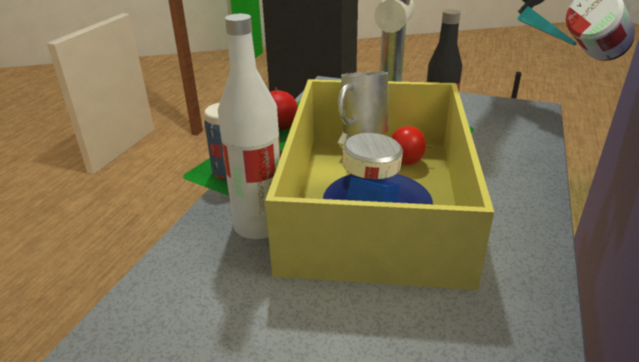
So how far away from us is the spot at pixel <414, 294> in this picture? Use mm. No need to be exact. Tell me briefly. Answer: Roughly 626 mm from the viewpoint.
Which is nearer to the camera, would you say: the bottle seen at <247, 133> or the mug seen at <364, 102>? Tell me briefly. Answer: The bottle is the nearer one.
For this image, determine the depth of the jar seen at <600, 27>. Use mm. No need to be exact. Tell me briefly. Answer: Close to 811 mm.
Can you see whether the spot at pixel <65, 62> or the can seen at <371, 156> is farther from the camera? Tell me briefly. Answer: the spot at pixel <65, 62>
